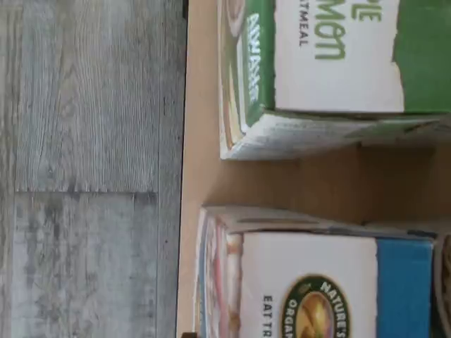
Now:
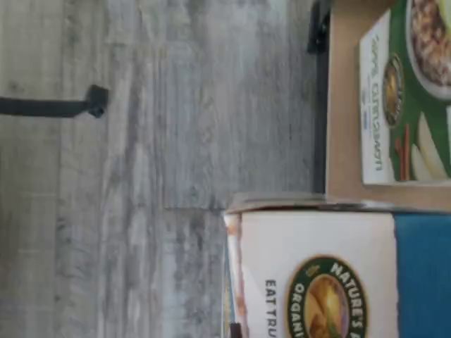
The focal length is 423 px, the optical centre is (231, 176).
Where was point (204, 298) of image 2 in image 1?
[60, 293]
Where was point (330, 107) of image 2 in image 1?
[187, 71]
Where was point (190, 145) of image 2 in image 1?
[48, 119]
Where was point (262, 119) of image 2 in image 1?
[132, 91]
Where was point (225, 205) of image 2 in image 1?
[88, 188]
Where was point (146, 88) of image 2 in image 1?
out of view
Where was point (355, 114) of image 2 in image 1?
[214, 80]
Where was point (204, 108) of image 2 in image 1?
[64, 77]
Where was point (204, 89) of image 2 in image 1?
[65, 56]
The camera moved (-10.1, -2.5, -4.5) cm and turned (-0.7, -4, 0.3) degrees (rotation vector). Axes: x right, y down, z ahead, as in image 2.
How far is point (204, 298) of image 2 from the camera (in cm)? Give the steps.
Match in image 1: (60, 293)
Lens distortion: small
Corrected for the turn = (60, 293) rotated by (0.7, 4, -0.3) degrees = (95, 285)
Shift in x = 95 - 204 = -109 px
Pixels from centre = 95 - 231 = -136 px
Depth = (focal length · move right - pixels from centre · move ahead) / shift = (423 · (-10.1) - (-136) · (-4.5)) / (-109) = (-4272.3 - 612) / (-109) = -4884.3 / (-109) = 44.8 cm
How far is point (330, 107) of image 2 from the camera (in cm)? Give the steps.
Match in image 1: (187, 71)
Lens distortion: small
Corrected for the turn = (187, 71) rotated by (0.7, 4, -0.3) degrees = (216, 66)
Shift in x = 216 - 330 = -114 px
Pixels from centre = 216 - 231 = -15 px
Depth = (focal length · move right - pixels from centre · move ahead) / shift = (423 · (-10.1) - (-15) · (-4.5)) / (-114) = (-4272.3 - 67.5) / (-114) = -4339.8 / (-114) = 38.1 cm
